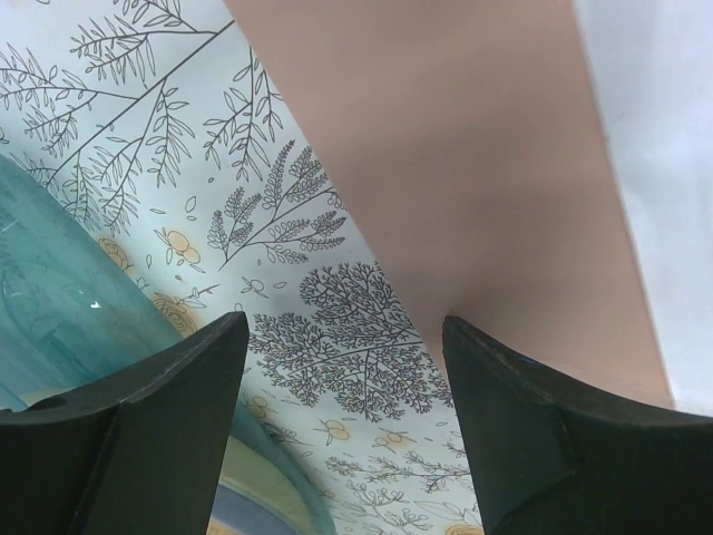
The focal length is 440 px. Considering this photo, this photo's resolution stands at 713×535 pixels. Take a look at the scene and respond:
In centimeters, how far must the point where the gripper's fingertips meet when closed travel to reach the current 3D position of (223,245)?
5.8

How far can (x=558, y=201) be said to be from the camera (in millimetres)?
114

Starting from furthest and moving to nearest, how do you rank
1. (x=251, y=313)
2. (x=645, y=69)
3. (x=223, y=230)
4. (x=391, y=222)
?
(x=251, y=313), (x=223, y=230), (x=391, y=222), (x=645, y=69)

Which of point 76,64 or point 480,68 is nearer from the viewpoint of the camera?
point 480,68

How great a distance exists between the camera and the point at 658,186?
10.4cm

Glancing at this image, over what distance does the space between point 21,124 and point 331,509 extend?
262 millimetres

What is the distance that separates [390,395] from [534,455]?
112 millimetres

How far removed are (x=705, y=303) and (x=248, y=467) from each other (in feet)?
0.630

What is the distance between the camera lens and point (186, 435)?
9.6 cm

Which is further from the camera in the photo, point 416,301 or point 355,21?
point 416,301

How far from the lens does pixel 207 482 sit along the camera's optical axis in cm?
11.1

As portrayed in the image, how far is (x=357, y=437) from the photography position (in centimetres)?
21.5

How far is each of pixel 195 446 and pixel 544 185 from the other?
108 mm

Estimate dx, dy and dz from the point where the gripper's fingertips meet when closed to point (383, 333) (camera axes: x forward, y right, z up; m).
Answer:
(0.016, 0.015, -0.005)

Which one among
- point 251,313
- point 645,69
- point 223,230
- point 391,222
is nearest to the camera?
point 645,69

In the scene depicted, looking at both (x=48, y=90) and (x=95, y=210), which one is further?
(x=95, y=210)

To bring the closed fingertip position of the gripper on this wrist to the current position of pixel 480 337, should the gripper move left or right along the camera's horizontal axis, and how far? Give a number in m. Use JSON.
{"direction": "right", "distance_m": 0.037}

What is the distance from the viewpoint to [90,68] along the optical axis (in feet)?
0.464

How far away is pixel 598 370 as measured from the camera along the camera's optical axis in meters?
0.141

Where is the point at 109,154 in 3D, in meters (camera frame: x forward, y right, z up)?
(0.161, -0.088, 0.044)

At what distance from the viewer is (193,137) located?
0.143 m

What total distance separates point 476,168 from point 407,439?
0.135 metres

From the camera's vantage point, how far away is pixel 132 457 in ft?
0.236

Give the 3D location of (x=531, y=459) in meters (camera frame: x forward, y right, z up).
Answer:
(0.079, 0.033, -0.034)

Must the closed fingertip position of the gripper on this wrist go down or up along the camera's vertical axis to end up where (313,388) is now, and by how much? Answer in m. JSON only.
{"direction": "down", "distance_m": 0.036}

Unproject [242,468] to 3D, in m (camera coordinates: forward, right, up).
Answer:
(0.205, -0.050, -0.093)

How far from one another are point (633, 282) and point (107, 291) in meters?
0.215
